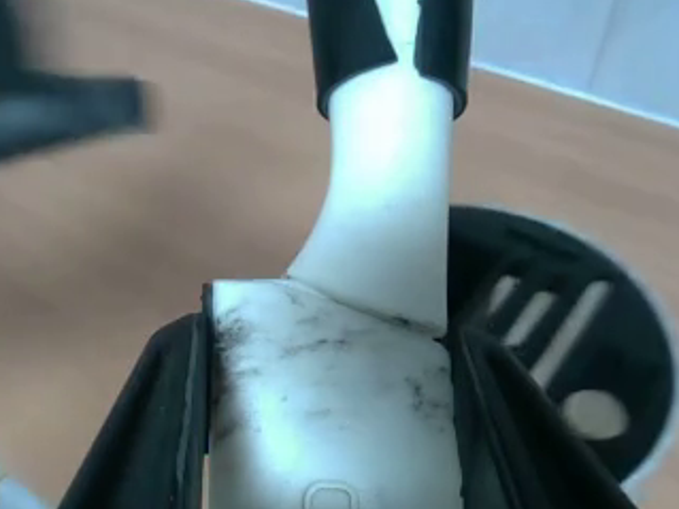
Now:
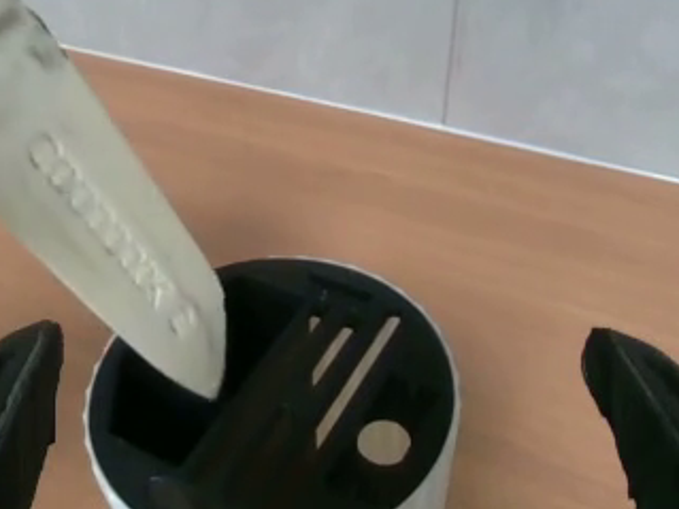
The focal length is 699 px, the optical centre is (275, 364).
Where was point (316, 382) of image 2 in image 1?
[515, 342]
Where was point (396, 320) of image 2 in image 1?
[604, 286]
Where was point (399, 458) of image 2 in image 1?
[613, 433]
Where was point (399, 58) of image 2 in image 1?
[552, 18]
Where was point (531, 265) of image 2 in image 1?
[678, 251]
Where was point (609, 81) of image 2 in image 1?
out of view
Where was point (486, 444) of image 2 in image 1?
hidden
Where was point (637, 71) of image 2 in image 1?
out of view
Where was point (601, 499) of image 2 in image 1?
out of view
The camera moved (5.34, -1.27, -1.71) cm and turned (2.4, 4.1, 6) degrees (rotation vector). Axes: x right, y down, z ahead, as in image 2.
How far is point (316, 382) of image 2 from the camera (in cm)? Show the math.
Same point in image 1: (515, 342)
Lens distortion: small
Without the rotation = (515, 342) rotated by (-2.4, -4.1, -6) degrees = (458, 350)
Shift in x = 458 - 316 = 142 px
Pixels from centre = 458 - 275 = 183 px
Depth = (focal length · move right - pixels from centre · move ahead) / shift = (699 · 5.34 - 183 · (-1.71)) / 142 = (3732.66 - (-312.93)) / 142 = 4045.59 / 142 = 28.5 cm
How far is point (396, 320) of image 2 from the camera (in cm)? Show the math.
Same point in image 1: (604, 286)
Lens distortion: small
Without the rotation = (604, 286) rotated by (-2.4, -4.1, -6) degrees = (536, 287)
Shift in x = 536 - 396 = 140 px
Pixels from centre = 536 - 275 = 261 px
Depth = (focal length · move right - pixels from centre · move ahead) / shift = (699 · 5.34 - 261 · (-1.71)) / 140 = (3732.66 - (-446.31)) / 140 = 4178.97 / 140 = 29.8 cm
